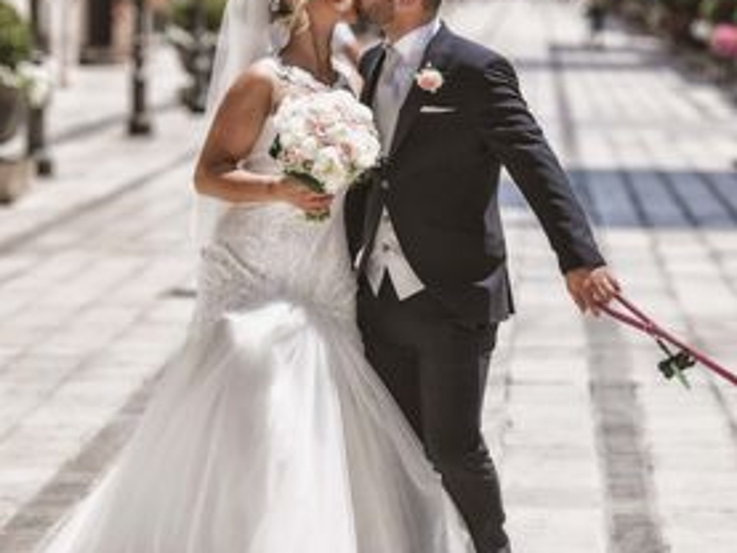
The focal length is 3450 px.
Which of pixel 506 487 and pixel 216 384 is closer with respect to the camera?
pixel 216 384

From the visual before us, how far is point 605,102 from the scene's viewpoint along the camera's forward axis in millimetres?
45247

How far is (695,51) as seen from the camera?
190 feet

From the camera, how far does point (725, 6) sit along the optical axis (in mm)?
49108

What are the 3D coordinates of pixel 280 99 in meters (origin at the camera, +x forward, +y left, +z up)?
(8.10, 0.21, 0.42)

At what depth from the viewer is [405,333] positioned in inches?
323

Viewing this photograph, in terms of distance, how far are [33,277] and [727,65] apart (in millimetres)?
31740

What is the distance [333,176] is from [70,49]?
1802 inches

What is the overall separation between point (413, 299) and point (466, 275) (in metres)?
0.15

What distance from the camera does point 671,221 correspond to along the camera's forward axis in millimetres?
23088

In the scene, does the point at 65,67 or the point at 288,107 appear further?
the point at 65,67

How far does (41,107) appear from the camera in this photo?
26314 mm

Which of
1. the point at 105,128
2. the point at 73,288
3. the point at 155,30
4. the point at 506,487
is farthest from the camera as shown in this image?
the point at 155,30

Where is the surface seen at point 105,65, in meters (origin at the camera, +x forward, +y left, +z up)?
(61.36, 4.68, 3.76)

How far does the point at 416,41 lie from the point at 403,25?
0.06 m

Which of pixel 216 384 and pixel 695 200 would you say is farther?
pixel 695 200

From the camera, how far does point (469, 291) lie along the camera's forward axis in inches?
319

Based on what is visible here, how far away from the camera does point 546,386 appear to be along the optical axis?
45.0 feet

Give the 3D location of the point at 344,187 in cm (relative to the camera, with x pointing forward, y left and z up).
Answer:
(797, 6, 21)

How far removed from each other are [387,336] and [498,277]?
33 cm

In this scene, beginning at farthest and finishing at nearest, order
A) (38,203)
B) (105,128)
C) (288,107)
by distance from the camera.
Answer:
(105,128), (38,203), (288,107)

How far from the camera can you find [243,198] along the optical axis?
321 inches

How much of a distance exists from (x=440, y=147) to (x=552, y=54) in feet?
211
